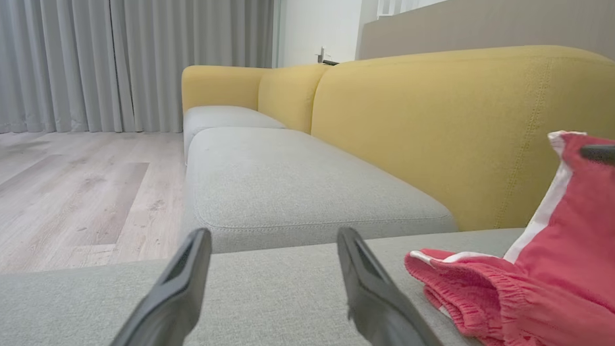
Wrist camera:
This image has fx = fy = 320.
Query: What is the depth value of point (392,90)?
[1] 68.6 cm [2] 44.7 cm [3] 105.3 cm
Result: 3
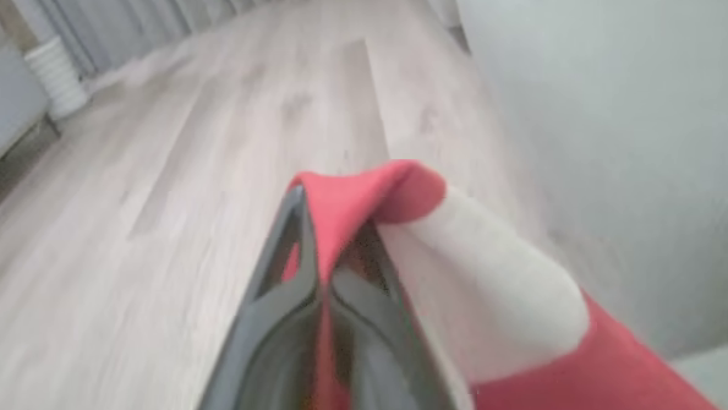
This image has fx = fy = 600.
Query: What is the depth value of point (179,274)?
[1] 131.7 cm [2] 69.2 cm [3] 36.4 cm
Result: 1
